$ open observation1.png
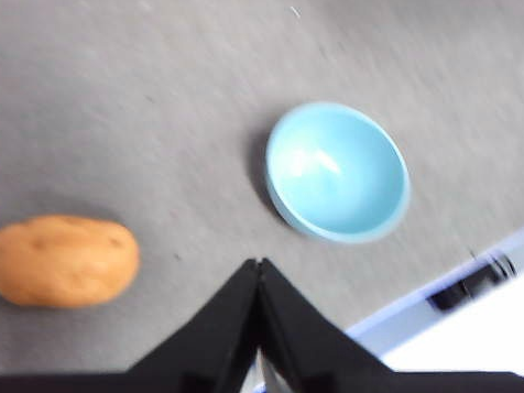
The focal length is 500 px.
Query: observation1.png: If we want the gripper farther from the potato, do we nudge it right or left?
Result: Right
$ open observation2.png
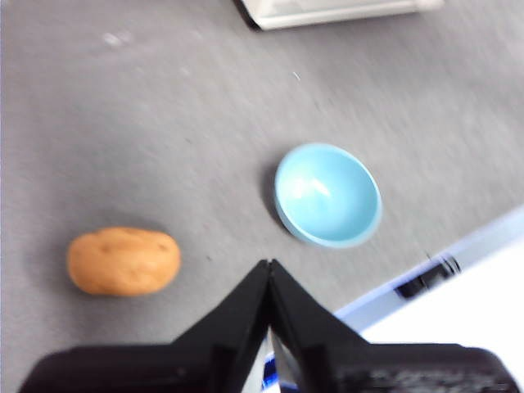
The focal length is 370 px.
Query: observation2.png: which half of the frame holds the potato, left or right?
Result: Left
